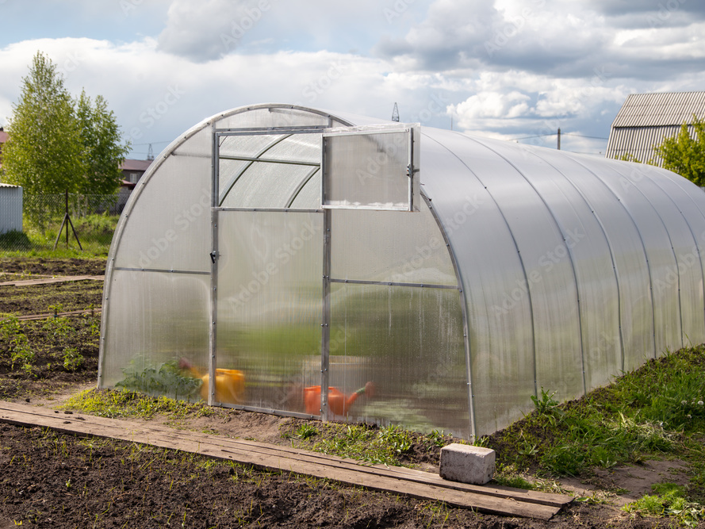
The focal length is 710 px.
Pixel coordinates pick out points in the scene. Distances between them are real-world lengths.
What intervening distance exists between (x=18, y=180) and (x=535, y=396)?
28.6 meters

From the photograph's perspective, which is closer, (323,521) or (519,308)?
(323,521)

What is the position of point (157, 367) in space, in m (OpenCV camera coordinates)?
(-2.23, 1.18, 8.14)

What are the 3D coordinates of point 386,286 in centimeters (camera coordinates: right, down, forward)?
(33, 21, 683)

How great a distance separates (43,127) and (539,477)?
93.1 feet

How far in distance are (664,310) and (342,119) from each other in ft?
19.7

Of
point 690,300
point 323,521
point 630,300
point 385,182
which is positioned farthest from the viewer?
point 690,300

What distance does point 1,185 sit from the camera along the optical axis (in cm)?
2784

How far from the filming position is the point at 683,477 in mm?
6122

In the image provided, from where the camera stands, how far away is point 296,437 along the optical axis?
22.7 ft

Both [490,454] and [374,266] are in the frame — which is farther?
[374,266]

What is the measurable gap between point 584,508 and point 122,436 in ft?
13.8

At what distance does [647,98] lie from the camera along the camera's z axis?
41125mm

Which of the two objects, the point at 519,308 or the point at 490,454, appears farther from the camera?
the point at 519,308

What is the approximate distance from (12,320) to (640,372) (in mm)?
9187

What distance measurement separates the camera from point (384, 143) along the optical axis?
637cm

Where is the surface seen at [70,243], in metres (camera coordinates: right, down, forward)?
(-11.56, -0.88, 29.07)

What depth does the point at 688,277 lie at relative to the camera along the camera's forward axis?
1130cm

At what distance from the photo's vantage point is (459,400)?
254 inches

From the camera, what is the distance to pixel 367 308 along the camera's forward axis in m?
6.95

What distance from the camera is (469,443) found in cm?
632

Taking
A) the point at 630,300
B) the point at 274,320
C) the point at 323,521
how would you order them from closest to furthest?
the point at 323,521 → the point at 274,320 → the point at 630,300

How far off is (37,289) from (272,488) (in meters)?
13.3
